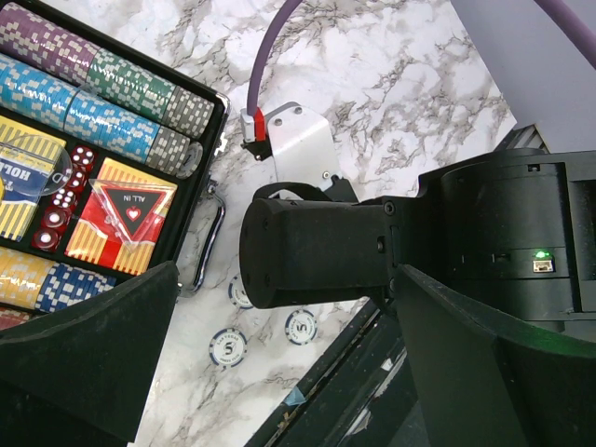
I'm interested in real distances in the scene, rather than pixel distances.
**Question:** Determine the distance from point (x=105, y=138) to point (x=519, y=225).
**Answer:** 31.4 cm.

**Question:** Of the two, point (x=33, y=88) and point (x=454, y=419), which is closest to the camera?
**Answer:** Point (x=454, y=419).

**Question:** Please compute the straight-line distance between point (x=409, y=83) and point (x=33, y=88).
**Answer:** 46.5 cm.

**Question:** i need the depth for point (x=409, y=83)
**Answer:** 54.2 cm.

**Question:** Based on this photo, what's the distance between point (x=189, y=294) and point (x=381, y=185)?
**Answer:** 28.7 cm.

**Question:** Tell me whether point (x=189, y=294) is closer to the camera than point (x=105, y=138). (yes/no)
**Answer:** No.

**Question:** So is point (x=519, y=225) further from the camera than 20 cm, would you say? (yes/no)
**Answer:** No.

